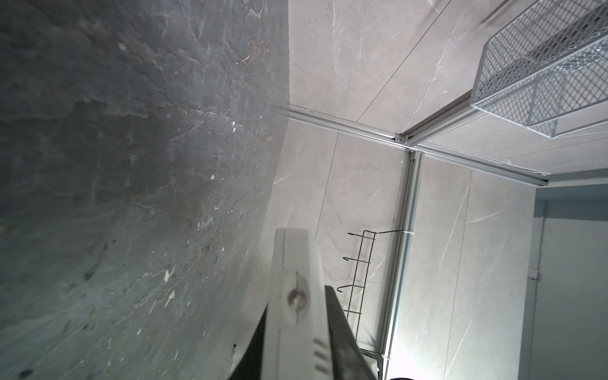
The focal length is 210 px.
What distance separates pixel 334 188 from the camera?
2.456 ft

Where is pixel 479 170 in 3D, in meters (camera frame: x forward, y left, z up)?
(0.780, -0.646, 0.032)

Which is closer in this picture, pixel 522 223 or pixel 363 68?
pixel 363 68

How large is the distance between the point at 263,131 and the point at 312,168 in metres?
0.418

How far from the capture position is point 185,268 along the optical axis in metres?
0.172

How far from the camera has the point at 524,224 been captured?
0.771 metres

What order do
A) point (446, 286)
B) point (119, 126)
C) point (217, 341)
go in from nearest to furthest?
point (119, 126), point (217, 341), point (446, 286)

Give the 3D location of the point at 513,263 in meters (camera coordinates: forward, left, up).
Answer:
(0.754, -0.744, -0.277)

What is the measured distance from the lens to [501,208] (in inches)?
30.44

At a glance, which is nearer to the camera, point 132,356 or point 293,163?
point 132,356

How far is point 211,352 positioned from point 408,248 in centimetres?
62.2

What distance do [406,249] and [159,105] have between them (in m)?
0.777

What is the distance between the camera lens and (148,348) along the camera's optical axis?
14.5cm

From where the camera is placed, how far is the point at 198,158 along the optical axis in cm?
15.2

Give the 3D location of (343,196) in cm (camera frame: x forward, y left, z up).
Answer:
(74.7, -13.8, -5.1)

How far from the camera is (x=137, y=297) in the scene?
4.72 inches

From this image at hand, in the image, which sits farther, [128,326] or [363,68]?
[363,68]

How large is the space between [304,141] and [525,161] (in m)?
0.734

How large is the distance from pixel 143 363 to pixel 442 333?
88.9 cm

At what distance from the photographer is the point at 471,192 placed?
77.1 centimetres

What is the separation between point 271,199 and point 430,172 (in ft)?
1.881

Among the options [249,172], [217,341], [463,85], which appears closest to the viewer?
[249,172]

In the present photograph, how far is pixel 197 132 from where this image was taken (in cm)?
14.3
